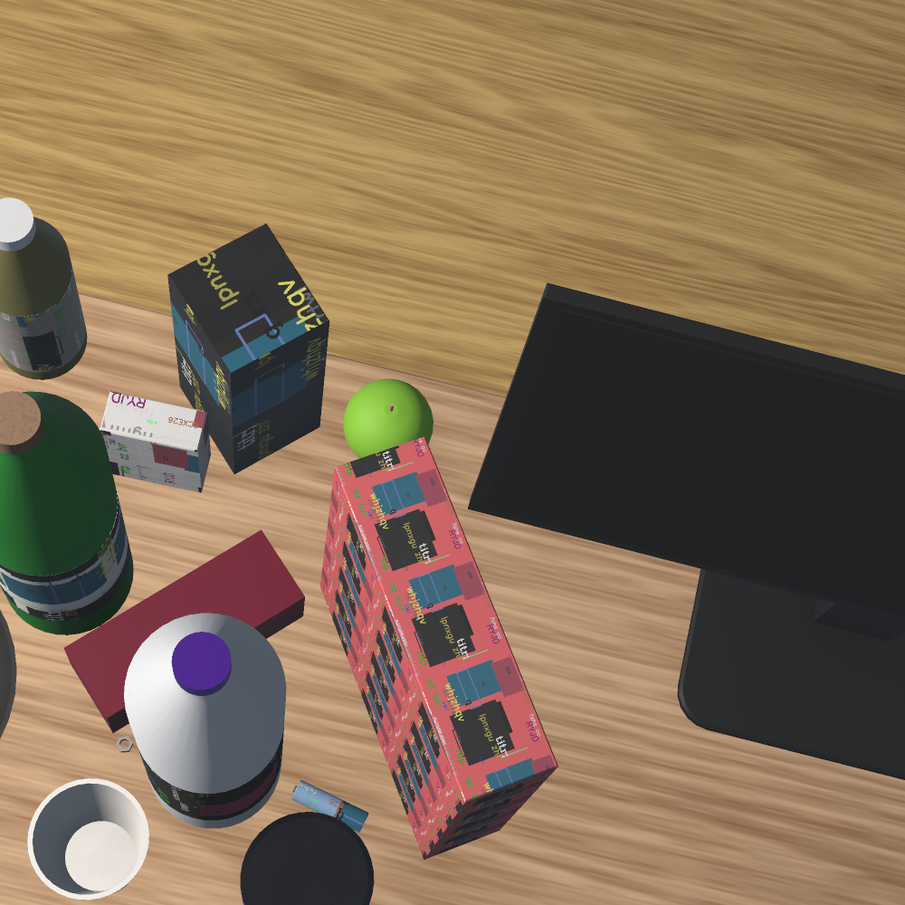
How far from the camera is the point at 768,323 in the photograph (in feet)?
8.014

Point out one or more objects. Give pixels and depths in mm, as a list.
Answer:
- cup (88, 839): 1227 mm
- block (207, 588): 1236 mm

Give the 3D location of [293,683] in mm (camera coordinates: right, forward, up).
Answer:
(-107, 1277, -156)

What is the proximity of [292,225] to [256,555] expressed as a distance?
1.231 meters

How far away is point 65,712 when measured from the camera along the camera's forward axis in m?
1.256

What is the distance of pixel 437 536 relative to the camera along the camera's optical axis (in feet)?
3.423

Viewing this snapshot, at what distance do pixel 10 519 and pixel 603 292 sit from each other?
4.852ft

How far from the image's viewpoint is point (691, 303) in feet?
8.009

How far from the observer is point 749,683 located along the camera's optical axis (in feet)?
4.255

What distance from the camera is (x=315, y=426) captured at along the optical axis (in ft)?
4.358

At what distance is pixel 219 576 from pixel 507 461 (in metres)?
0.230

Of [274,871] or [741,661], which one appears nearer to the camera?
[274,871]

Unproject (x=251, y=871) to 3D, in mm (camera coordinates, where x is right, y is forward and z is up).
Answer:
(-127, 1200, -265)

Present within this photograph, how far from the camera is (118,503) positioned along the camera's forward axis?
1.146 meters

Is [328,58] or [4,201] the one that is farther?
[328,58]

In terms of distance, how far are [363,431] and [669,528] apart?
235 mm

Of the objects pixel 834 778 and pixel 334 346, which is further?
pixel 334 346

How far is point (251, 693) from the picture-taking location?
1.004m
